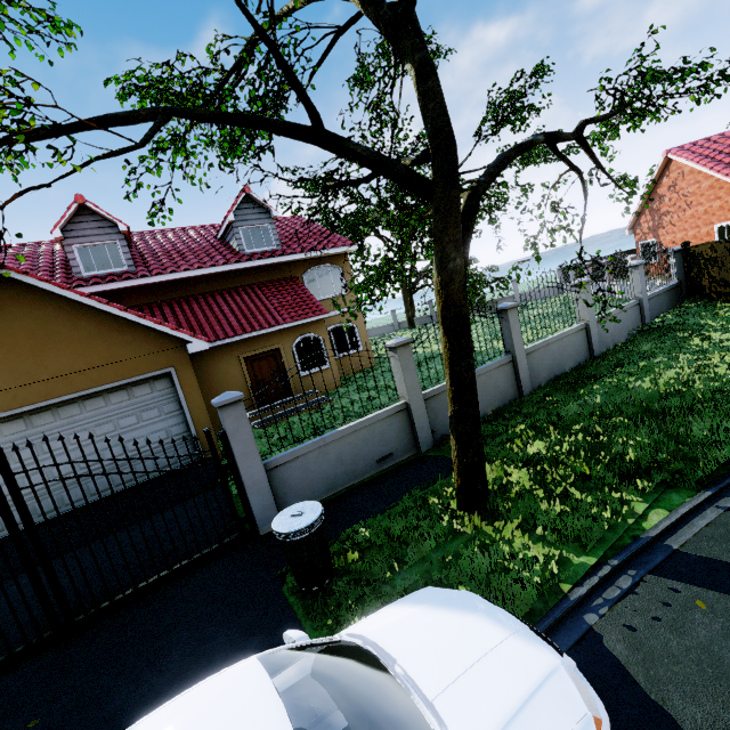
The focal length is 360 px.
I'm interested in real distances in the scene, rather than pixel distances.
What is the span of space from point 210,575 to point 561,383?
31.1 feet

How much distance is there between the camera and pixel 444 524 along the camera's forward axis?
5.38 m

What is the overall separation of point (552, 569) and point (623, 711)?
1.47 meters

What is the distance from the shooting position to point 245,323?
14.2 metres

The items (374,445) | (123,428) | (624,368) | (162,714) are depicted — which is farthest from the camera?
(624,368)

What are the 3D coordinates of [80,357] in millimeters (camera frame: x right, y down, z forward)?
(-6597, -172, 8461)

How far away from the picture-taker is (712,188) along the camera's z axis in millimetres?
16234

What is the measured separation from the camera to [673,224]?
1944 cm

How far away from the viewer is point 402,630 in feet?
9.48

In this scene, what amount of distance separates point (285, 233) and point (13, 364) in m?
13.4

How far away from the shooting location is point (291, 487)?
669 centimetres

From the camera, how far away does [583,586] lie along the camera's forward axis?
3875mm

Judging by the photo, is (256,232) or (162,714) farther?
(256,232)

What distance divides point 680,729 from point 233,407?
19.4ft

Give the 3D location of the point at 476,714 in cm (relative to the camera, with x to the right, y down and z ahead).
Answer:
(67, 211, 220)

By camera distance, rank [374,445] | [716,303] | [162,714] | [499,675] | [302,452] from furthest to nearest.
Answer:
[716,303]
[374,445]
[302,452]
[499,675]
[162,714]

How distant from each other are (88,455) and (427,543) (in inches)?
325

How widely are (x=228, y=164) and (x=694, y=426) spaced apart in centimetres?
983

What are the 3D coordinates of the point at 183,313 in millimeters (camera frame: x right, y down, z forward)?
(-7122, -2032, 14289)

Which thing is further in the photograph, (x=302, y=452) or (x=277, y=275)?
(x=277, y=275)

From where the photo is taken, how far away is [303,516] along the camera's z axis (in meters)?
4.60

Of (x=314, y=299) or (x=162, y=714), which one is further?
(x=314, y=299)

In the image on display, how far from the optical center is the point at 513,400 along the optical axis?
9844 millimetres
